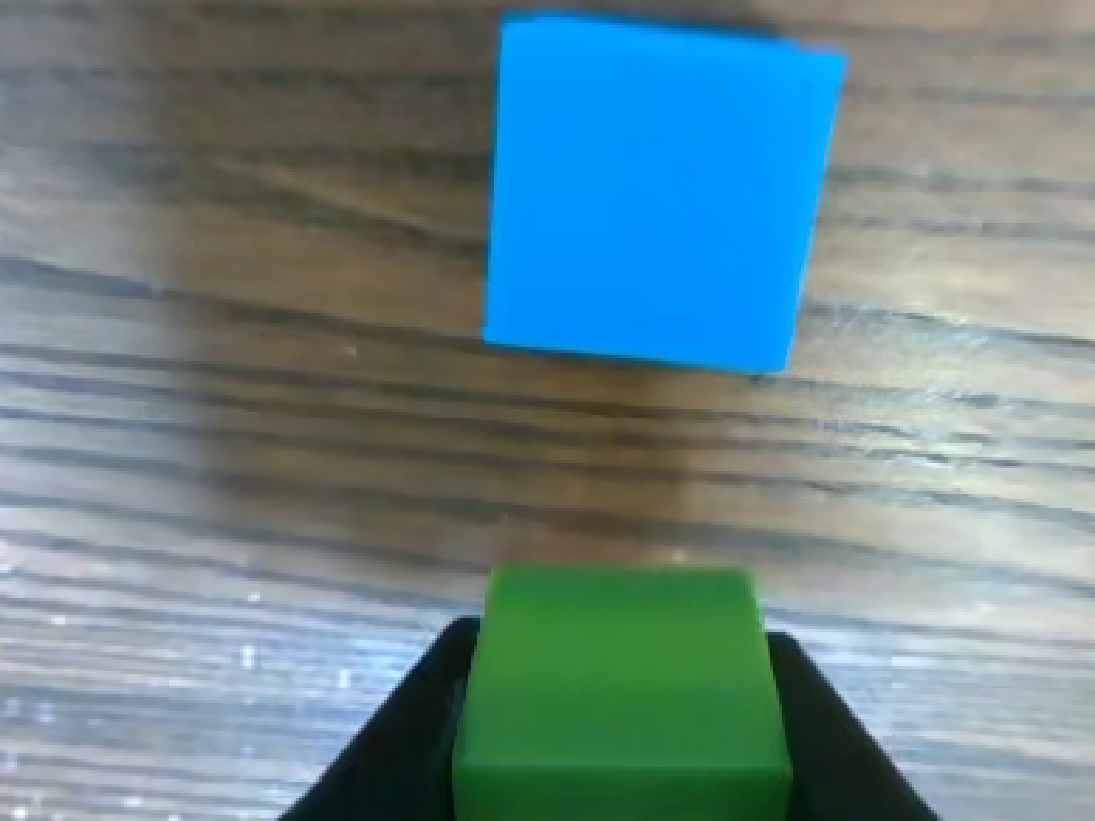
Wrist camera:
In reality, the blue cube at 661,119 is 26 mm wide.
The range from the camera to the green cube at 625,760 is 72 mm.
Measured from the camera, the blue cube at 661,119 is 73 mm away.
